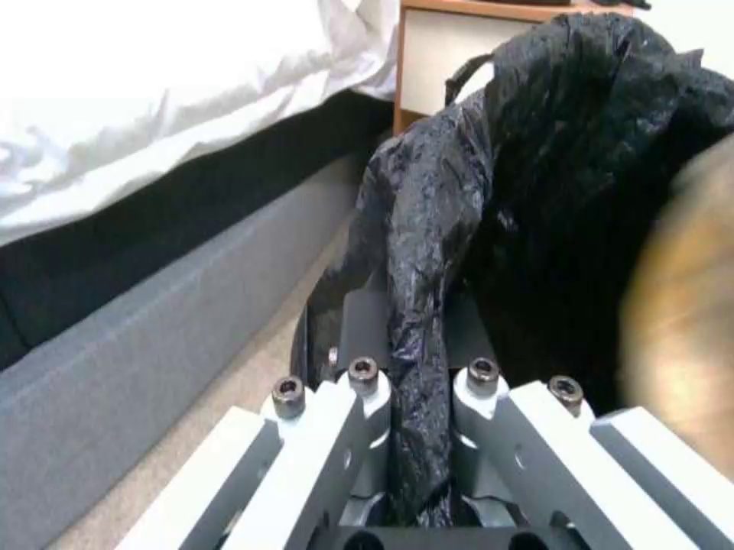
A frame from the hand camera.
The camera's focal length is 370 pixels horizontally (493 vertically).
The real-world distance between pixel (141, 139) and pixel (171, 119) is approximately 0.04 meters.
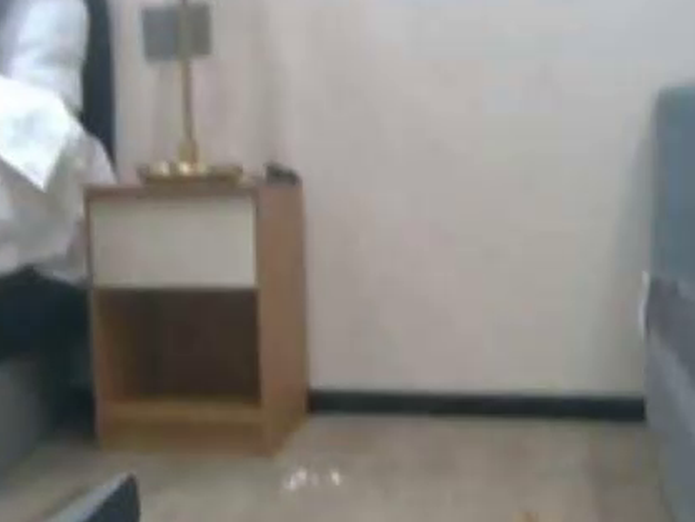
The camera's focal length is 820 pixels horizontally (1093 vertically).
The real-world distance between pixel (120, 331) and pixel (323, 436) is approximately 0.49 meters.
